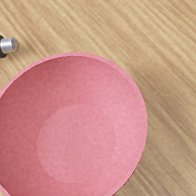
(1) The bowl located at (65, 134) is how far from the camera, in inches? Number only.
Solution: 10.7
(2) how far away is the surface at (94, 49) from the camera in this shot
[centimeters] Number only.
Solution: 30.1
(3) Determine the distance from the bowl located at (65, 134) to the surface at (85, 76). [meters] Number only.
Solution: 0.046
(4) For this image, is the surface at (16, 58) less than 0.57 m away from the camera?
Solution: Yes
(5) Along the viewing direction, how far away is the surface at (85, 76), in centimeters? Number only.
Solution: 27.1
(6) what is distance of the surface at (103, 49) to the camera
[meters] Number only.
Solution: 0.299
